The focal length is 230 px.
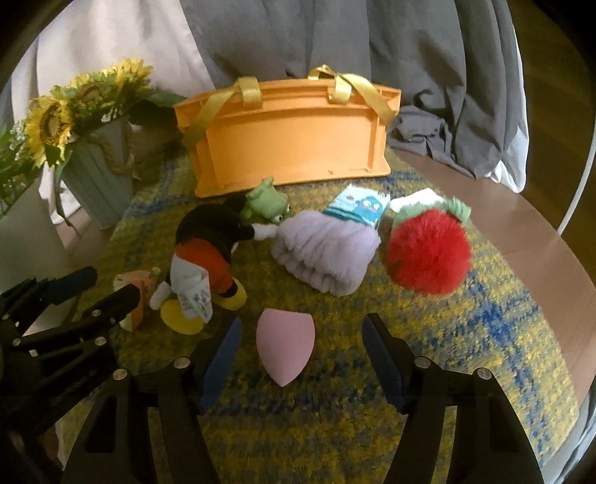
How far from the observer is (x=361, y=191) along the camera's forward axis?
9.51 inches

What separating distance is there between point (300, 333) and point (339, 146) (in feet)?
0.82

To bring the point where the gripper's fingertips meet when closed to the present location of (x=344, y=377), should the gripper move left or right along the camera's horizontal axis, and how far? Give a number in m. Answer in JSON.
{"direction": "right", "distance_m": 0.028}

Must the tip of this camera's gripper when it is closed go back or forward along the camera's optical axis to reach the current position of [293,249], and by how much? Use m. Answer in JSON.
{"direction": "forward", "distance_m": 0.043}

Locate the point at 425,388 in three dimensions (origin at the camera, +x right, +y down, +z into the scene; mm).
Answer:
(39, 41, 55)

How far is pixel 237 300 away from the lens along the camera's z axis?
0.16 meters

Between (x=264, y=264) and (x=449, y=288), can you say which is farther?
(x=264, y=264)

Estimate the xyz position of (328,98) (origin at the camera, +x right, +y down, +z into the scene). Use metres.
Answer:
(0.032, -0.185, 0.219)

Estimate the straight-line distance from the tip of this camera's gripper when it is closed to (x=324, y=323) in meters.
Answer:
0.04

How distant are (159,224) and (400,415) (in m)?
0.33

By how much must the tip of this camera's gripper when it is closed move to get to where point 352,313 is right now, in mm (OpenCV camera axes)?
(38, 7, 40)

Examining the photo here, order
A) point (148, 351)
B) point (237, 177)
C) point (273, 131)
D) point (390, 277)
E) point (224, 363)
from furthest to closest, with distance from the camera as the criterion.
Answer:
point (237, 177) → point (273, 131) → point (390, 277) → point (148, 351) → point (224, 363)

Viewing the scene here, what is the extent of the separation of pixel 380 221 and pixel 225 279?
16.8cm

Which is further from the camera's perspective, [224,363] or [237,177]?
[237,177]

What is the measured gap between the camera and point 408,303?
0.563ft

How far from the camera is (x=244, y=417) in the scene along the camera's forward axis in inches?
4.56

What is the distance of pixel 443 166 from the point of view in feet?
1.28

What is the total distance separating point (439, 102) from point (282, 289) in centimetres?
52.8

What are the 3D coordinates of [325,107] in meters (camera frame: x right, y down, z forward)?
(0.028, -0.175, 0.226)

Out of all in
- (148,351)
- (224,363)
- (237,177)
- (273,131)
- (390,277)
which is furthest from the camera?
(237,177)

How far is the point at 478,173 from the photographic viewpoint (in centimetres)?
34.9

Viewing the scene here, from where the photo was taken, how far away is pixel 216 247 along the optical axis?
5.52 inches

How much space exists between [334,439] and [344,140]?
12.51 inches

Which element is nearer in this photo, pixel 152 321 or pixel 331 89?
pixel 152 321

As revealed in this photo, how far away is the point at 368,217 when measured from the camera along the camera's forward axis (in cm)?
21.0

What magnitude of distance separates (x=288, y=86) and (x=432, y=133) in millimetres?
378

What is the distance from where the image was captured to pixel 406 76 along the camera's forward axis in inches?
13.19
